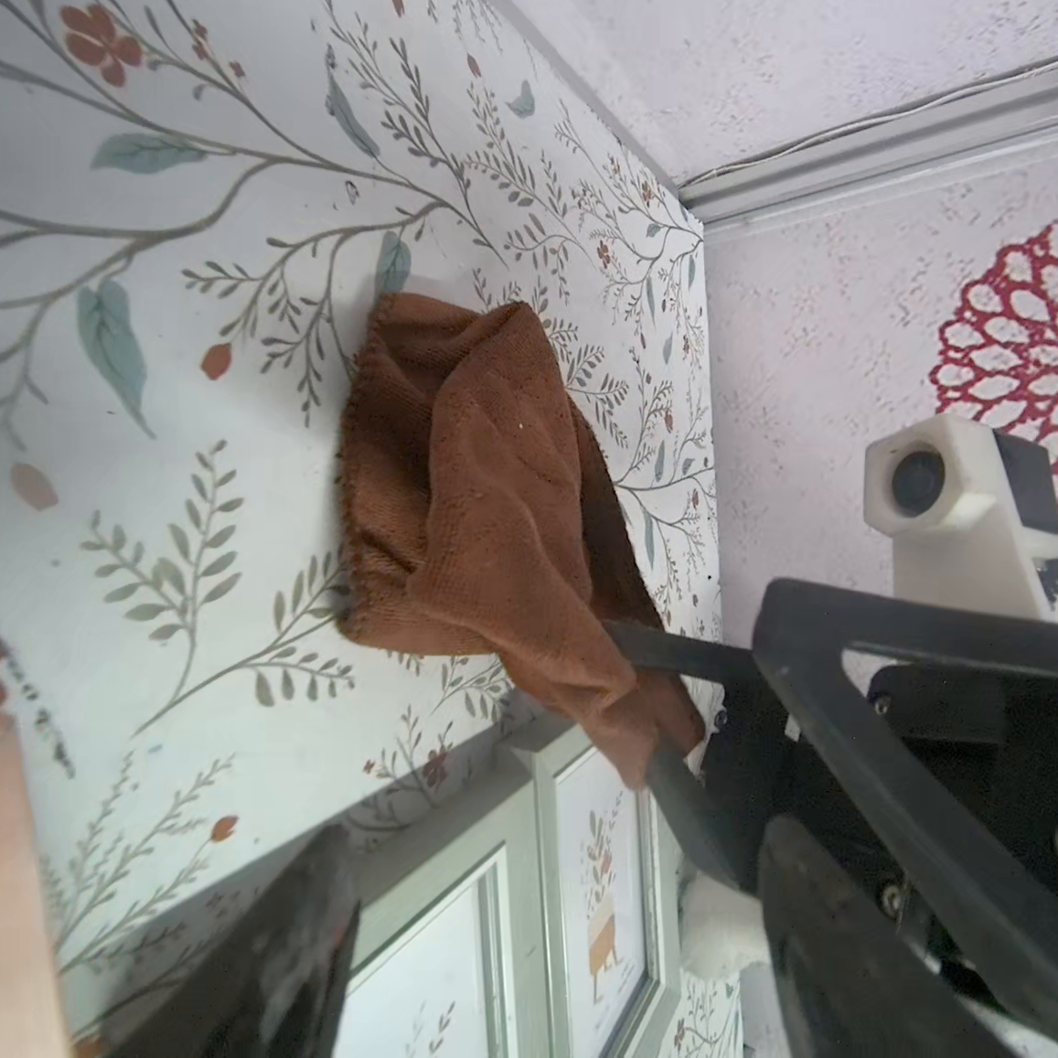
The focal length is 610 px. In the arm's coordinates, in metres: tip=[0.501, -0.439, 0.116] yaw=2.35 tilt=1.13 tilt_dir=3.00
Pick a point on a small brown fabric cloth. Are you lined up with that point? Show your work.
Small brown fabric cloth: at (479, 493)
Going straight down, the gripper lands at: (214, 759)
Gap right in the picture ≈ 0.051 m
Gap up in the picture ≈ 0.063 m
Picture right, in the arm's axes = (cos(yaw), sin(yaw)) = (cos(2.35), sin(2.35)) = (-0.703, 0.711)
Picture up, in the arm's axes = (-sin(yaw), cos(yaw)) = (-0.711, -0.703)
Move = gap right × picture right + gap up × picture up = 0.051 × (-0.703, 0.711) + 0.063 × (-0.711, -0.703) = (-0.081, -0.008) m
New position = tip + move = (0.501, -0.439) + (-0.081, -0.008) = (0.420, -0.447) m
Distance to move = √((-0.081)² + (-0.008)²) = 0.081 m
Lined up (within 0.02 m)? 0.081 ≥ 0.02, so no
